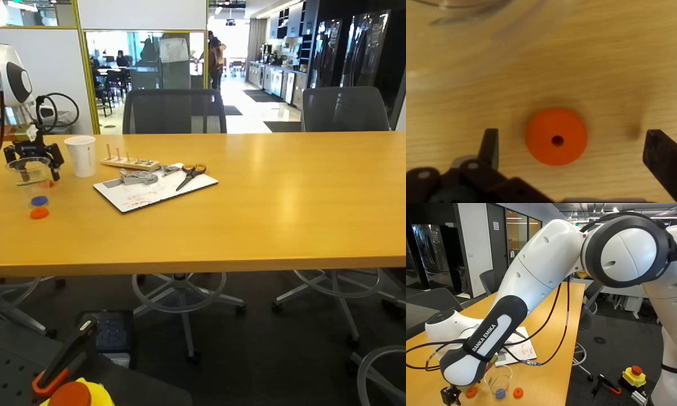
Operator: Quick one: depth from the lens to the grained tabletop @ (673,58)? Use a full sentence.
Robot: The camera is separated from the grained tabletop @ (673,58) by 0.159 meters.
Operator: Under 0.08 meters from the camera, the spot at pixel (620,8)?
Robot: No
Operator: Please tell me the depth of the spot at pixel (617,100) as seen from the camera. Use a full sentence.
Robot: In camera coordinates, the spot at pixel (617,100) has a depth of 0.168 meters.
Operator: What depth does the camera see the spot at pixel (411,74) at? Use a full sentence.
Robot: From the lens, the spot at pixel (411,74) is about 0.161 meters away.
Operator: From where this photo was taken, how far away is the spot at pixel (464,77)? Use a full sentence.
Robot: The camera sees the spot at pixel (464,77) at a depth of 0.162 meters.
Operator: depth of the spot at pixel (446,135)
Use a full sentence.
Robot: Relative to the camera, the spot at pixel (446,135) sits at a depth of 0.176 meters.
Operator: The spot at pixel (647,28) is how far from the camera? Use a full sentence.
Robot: The spot at pixel (647,28) sits 0.153 meters from the camera.
